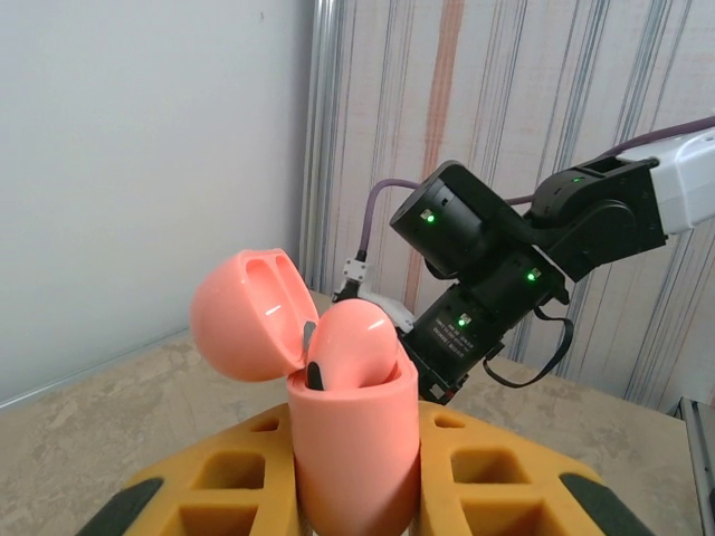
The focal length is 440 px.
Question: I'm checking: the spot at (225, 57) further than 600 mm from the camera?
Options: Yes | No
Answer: Yes

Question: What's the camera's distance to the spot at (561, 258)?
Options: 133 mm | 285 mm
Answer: 285 mm

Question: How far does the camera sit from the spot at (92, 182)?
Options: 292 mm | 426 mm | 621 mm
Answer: 621 mm

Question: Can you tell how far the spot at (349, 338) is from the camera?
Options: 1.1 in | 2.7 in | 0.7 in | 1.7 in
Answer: 2.7 in

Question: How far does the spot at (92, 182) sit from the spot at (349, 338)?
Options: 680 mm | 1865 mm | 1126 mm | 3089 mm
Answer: 680 mm

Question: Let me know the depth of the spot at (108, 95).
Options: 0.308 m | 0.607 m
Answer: 0.607 m

